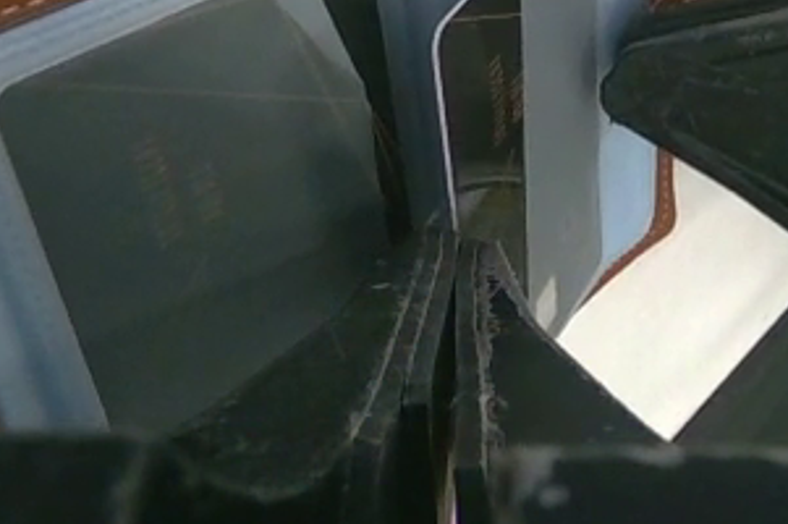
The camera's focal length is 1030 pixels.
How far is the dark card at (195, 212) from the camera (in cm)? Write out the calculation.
Real size ≈ 4.5 cm
Edge pixels: (54, 274), (371, 136)
Size in the image = √((371 - 54)² + (274 - 136)²) = 346 px
Depth = focal length · real size / size in the image = 1030 · 4.5 / 346 = 13.4 cm
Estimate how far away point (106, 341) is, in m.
0.13
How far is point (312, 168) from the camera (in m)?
0.14
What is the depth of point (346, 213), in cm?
14.6
